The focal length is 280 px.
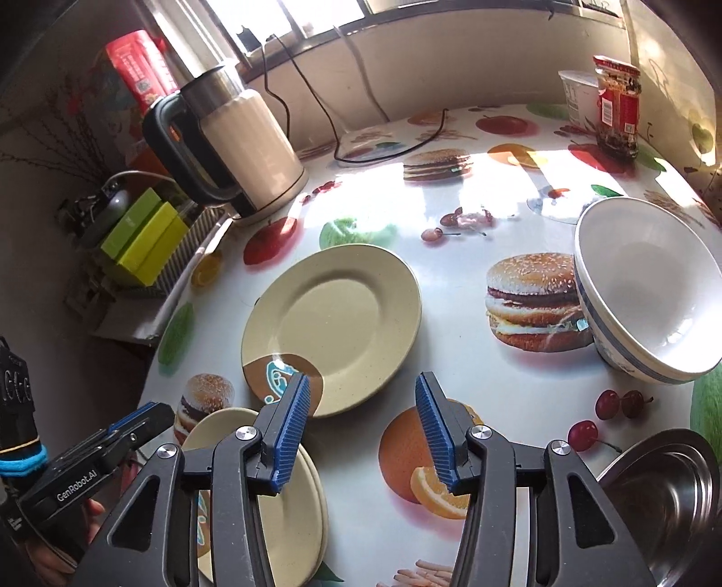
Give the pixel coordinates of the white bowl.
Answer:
(650, 289)

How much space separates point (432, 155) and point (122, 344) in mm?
1116

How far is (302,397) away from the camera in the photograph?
0.101 m

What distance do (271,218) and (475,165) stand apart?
277mm

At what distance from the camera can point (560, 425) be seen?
116 mm

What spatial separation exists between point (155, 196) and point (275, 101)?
311 millimetres

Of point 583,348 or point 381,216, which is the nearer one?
point 583,348

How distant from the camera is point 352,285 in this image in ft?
0.728

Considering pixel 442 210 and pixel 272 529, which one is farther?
pixel 442 210

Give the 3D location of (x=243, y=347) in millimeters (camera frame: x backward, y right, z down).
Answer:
(-213, -96, 33)

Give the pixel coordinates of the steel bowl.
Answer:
(668, 496)

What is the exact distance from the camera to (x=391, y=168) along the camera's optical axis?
0.323 metres

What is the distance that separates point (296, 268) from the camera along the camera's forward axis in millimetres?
247

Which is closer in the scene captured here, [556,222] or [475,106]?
[556,222]

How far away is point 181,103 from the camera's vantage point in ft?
0.705

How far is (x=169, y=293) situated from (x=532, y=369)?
1.620 ft

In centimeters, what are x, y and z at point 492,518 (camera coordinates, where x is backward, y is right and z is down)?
(-3.9, 2.7, 4.3)

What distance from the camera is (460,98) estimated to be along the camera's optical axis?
39.1 centimetres

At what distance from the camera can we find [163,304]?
0.376 meters
